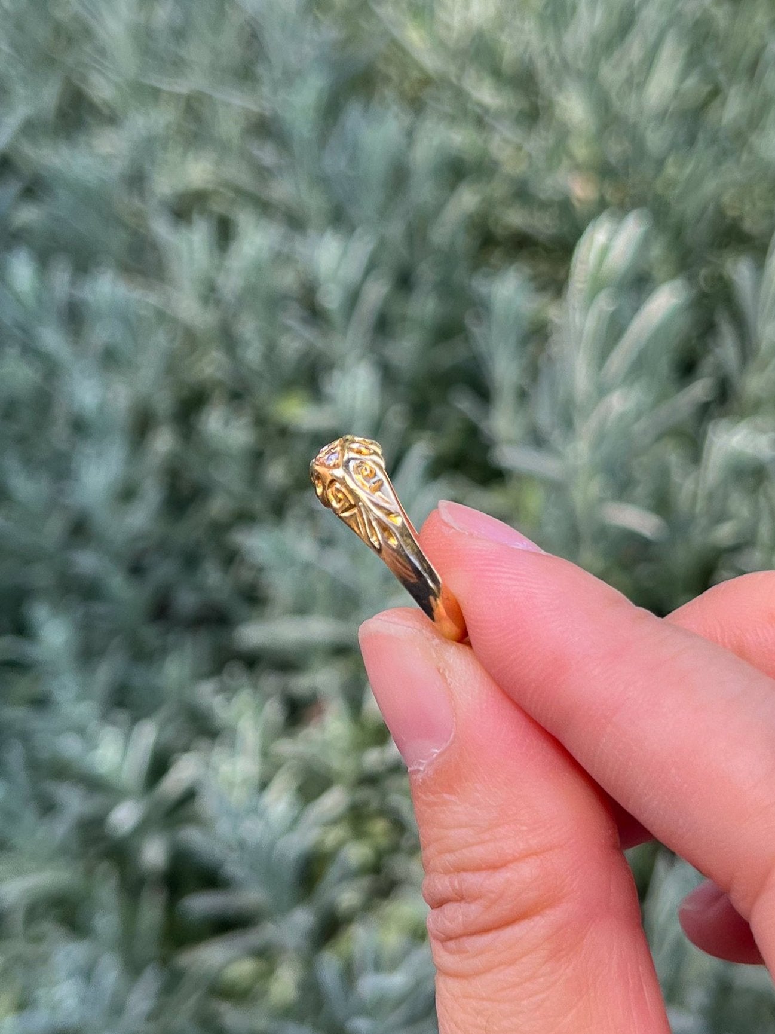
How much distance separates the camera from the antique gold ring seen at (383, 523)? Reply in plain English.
From the lens, the antique gold ring seen at (383, 523) is about 93 mm away.
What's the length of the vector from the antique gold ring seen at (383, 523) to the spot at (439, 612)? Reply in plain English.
A string stretched from the antique gold ring seen at (383, 523) to the spot at (439, 612) would measure 11 mm.
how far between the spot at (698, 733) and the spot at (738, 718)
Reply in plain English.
distance from the spot at (698, 733) to the spot at (738, 718) is roughly 3 mm
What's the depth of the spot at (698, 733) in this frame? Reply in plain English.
Seen from the camera, the spot at (698, 733) lies at a depth of 81 mm.
